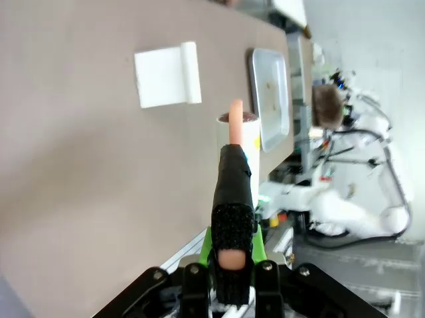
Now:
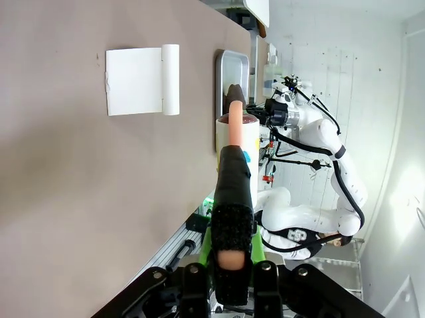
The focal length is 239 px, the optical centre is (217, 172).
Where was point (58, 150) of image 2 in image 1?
[96, 135]
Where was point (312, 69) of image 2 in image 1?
[361, 66]
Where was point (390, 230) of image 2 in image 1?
out of view
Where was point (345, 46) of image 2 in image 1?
[389, 39]
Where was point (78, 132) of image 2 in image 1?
[114, 121]
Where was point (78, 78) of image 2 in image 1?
[111, 77]
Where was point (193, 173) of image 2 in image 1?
hidden
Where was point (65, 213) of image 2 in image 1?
[102, 189]
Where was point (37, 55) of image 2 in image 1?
[74, 61]
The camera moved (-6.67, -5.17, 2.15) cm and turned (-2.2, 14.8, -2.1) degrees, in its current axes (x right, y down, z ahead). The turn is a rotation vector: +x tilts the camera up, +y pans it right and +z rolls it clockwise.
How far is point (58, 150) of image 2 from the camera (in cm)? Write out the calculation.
In image 1: (96, 135)
Lens distortion: too large to triangulate
Depth by eye ~ 26.4 cm
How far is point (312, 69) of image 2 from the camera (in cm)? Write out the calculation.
In image 1: (361, 66)
Lens distortion: too large to triangulate
Depth by eye ~ 339.8 cm
